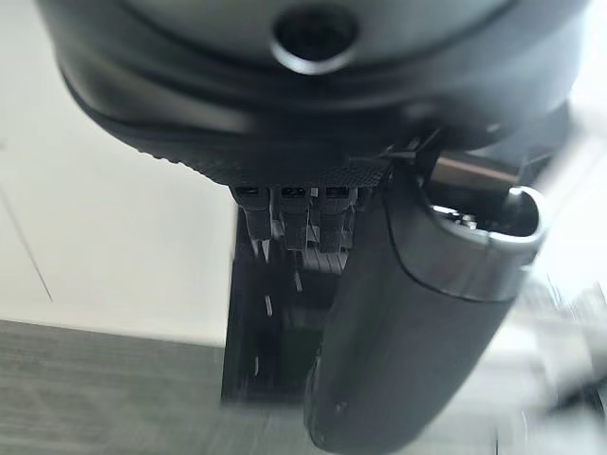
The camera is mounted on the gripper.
Question: Give me the depth of the surface at (356,440).
Answer: around 9.8 centimeters

Question: Looking at this photo, what's the depth of the surface at (417,288)?
Answer: around 6.3 centimeters

Question: Would the surface at (393,274) be more than 9 centimeters from the camera in this shot?
Answer: no

Question: Estimate how far from the lens the surface at (407,292) is.
Answer: around 6.4 centimeters

Question: depth from camera for the surface at (449,357)
Answer: around 7.2 centimeters

Question: From where this photo was taken, how far away is the surface at (426,278)?
Answer: around 6.1 centimeters

Question: what is distance between the surface at (417,288) and the surface at (356,440)
Answer: around 6.8 centimeters

